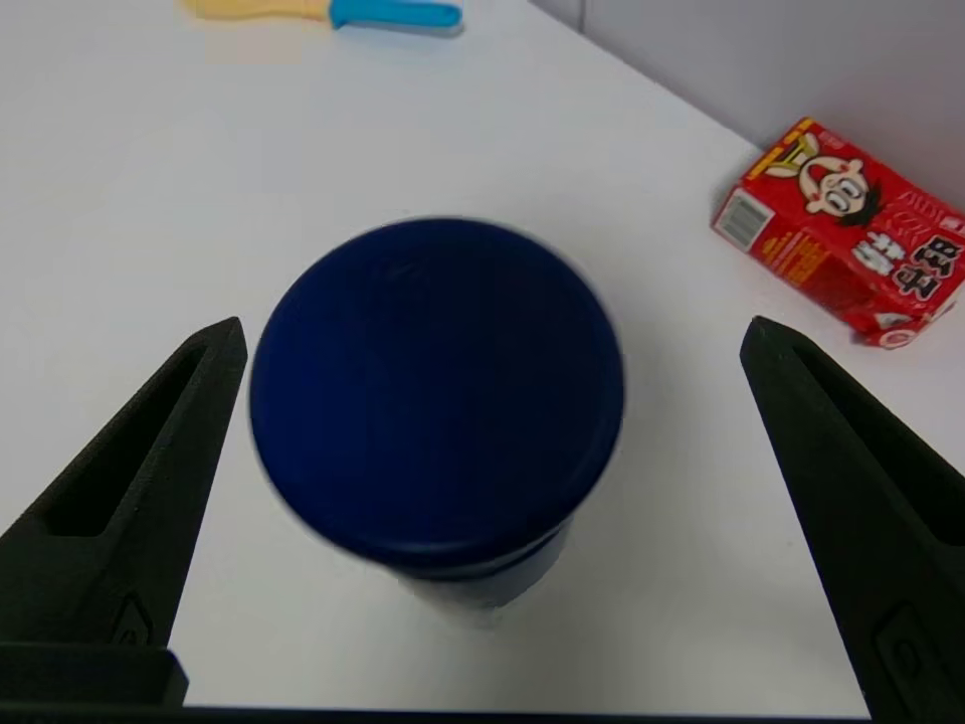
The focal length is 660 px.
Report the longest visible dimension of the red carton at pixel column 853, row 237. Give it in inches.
3.7

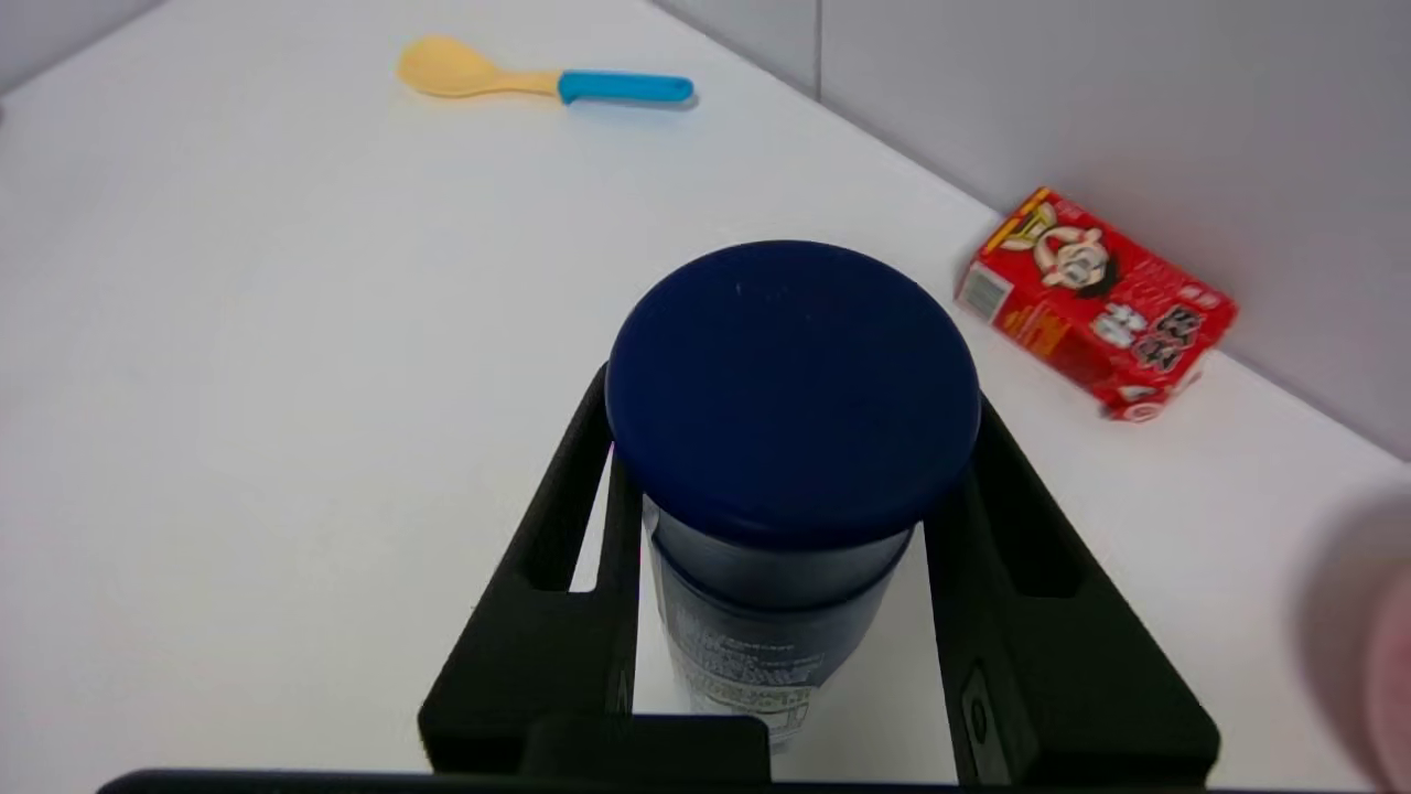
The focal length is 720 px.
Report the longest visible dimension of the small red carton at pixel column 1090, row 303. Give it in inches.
3.8

